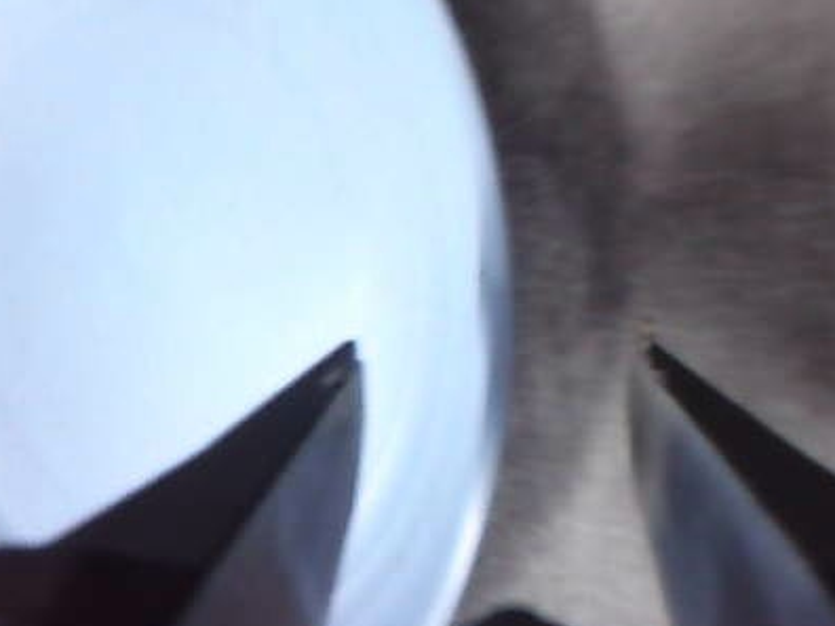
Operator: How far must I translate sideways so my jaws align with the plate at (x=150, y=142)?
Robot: left: 7.1 centimetres
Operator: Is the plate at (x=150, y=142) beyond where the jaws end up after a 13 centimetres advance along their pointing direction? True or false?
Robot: false
